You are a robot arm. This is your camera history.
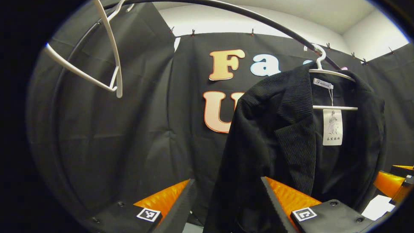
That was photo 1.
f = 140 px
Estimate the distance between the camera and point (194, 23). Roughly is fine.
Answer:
Somewhere near 115 cm.
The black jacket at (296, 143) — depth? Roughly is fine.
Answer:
21 cm.
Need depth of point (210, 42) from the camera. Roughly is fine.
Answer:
Point (210, 42) sits about 104 cm away.
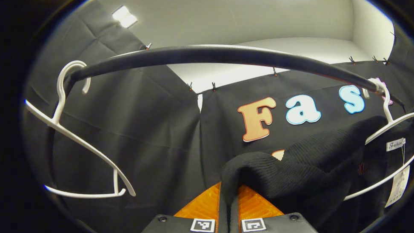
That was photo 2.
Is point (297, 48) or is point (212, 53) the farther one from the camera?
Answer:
It's point (297, 48).
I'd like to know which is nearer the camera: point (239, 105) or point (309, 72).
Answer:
Point (309, 72) is nearer the lens.
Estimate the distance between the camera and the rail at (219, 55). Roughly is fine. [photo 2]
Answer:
It's about 9 cm away.
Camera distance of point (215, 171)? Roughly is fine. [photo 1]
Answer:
Roughly 87 cm from the viewpoint.
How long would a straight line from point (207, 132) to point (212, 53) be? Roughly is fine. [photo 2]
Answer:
~97 cm
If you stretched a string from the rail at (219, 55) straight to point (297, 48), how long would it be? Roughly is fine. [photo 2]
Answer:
The distance is about 163 cm.
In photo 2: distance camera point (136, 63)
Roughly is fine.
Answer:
Approximately 10 cm.
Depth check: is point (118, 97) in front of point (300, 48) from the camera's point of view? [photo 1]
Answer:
yep
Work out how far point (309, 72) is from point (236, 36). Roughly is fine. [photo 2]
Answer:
Estimated: 197 cm.
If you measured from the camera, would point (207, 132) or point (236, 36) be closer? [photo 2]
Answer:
Point (207, 132) is nearer the lens.
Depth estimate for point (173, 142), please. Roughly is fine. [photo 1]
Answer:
Somewhere near 99 cm.
